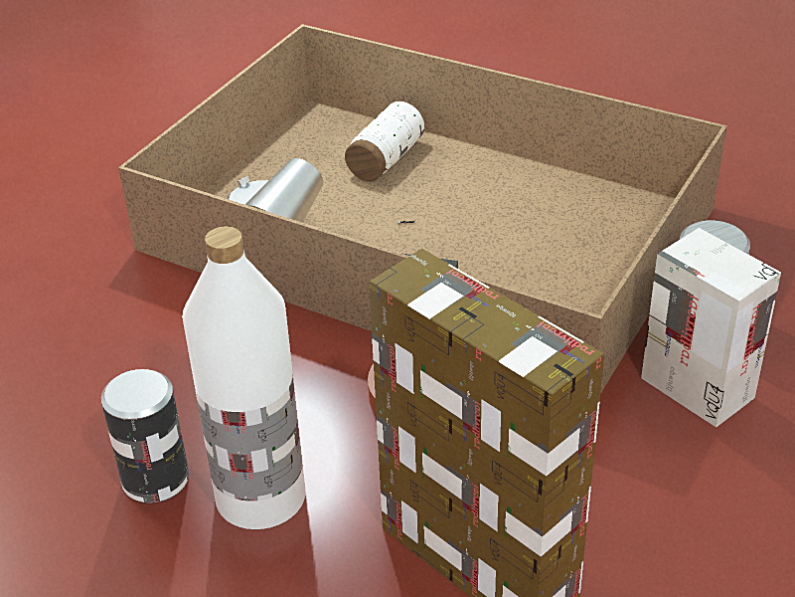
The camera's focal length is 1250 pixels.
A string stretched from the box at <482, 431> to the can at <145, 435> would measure 35 centimetres.
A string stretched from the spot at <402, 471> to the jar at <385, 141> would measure 62 centimetres.
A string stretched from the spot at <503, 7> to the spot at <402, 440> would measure 112 centimetres.
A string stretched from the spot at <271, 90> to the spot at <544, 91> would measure 37 centimetres.
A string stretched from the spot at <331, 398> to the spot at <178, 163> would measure 41 centimetres.
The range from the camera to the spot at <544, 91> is 159 centimetres.
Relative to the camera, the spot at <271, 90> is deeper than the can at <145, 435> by 54 centimetres.
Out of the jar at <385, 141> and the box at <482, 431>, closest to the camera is the box.
